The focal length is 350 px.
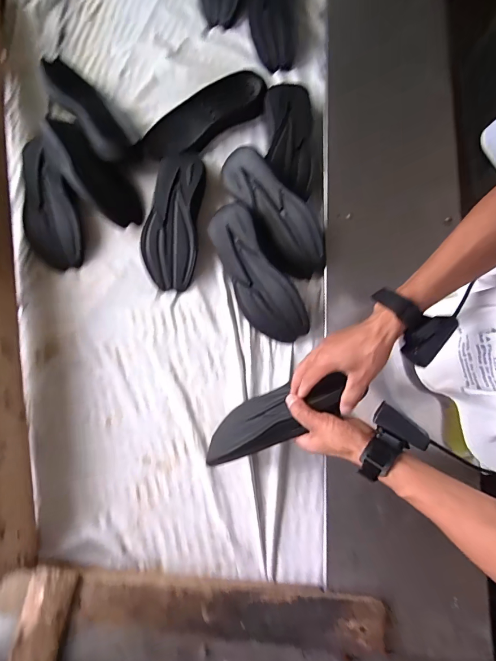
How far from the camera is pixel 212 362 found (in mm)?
678

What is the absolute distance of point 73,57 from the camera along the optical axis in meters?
0.786

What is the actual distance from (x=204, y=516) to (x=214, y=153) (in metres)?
0.712

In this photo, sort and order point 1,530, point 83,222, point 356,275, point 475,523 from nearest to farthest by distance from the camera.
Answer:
point 475,523
point 1,530
point 83,222
point 356,275

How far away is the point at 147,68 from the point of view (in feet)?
2.505

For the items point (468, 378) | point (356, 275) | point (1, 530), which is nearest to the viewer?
point (468, 378)

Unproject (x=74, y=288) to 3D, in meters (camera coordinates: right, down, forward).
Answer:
(-0.348, -0.084, 0.705)

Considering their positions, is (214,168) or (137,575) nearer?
(137,575)

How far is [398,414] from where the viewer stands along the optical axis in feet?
1.480

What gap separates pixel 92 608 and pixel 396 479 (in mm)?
536

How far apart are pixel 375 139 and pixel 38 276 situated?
0.952 m

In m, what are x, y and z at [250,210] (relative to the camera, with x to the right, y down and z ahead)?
(0.005, -0.235, 0.687)

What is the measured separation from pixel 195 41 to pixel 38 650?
1176mm

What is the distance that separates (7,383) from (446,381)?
2.395 ft

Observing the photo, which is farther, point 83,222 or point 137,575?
point 83,222

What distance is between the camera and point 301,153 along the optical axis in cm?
66.4

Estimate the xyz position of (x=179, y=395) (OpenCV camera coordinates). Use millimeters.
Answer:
(-131, 124, 669)

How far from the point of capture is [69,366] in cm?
68.7

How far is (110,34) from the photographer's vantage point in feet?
2.475

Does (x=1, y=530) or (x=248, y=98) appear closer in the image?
(x=1, y=530)

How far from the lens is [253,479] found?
644 mm

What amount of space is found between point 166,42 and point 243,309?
624 mm

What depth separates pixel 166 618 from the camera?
0.565m
